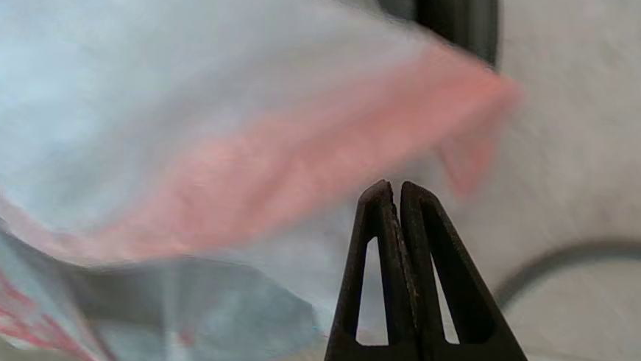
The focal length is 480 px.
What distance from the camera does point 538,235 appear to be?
39.6cm

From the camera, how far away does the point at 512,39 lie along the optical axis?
0.385 metres

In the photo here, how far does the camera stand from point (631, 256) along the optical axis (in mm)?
375

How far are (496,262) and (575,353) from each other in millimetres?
110

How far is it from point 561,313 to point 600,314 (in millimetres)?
32

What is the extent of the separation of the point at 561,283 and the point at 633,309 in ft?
0.211

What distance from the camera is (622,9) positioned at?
0.359 metres

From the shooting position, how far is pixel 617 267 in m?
0.379

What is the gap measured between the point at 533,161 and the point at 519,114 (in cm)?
4.2

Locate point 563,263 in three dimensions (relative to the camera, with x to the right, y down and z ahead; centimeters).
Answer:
(21.4, 7.2, 39.2)

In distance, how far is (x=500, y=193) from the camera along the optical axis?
1.317ft

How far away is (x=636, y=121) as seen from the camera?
1.194 ft

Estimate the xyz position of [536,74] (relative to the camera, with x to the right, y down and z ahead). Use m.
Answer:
(0.179, -0.088, 0.382)

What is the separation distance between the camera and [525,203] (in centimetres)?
39.6

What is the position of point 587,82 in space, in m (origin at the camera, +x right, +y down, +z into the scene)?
(0.218, -0.081, 0.372)

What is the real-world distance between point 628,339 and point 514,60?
263mm

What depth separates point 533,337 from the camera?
40.6cm

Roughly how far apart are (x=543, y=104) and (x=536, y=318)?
189mm
